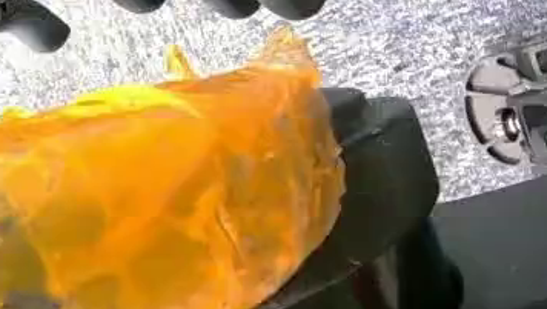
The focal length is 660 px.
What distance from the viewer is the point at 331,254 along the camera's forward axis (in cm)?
9.4

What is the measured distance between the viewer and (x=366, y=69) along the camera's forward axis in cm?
63.6

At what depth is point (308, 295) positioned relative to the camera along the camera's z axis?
0.09 m

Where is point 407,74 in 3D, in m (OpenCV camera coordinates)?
(0.114, -0.070, 0.614)

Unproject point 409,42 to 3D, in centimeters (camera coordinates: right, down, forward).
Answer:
(11.4, -9.7, 60.5)

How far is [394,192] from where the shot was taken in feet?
0.34

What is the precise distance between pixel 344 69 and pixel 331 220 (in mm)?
564

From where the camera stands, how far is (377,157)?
0.10 meters

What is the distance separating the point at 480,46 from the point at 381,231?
0.50m

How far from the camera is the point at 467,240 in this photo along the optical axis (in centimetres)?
15.2

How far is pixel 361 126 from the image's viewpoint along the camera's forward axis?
0.349 ft

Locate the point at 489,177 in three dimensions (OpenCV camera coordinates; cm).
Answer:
(17.9, 2.0, 60.3)

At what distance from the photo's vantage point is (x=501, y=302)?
0.379ft

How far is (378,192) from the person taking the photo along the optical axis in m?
0.10
